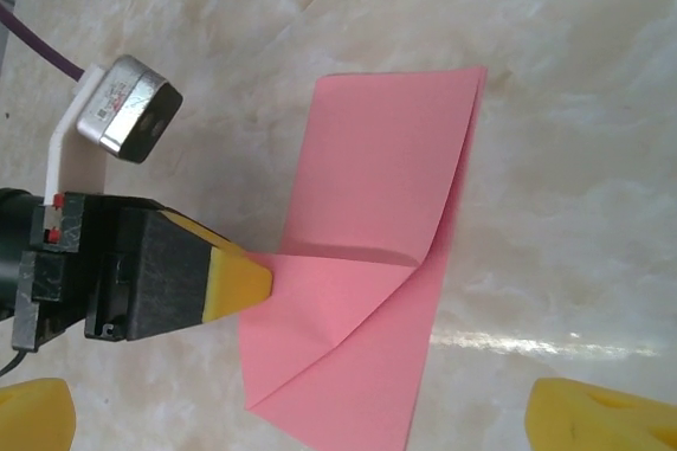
Check: the paper @ [334, 349] lies to the left of the end effector?
no
How far into the scene is the paper @ [334, 349], counting from the camera? In metres, please. No need to be exact. Leave out the unit.
0.23
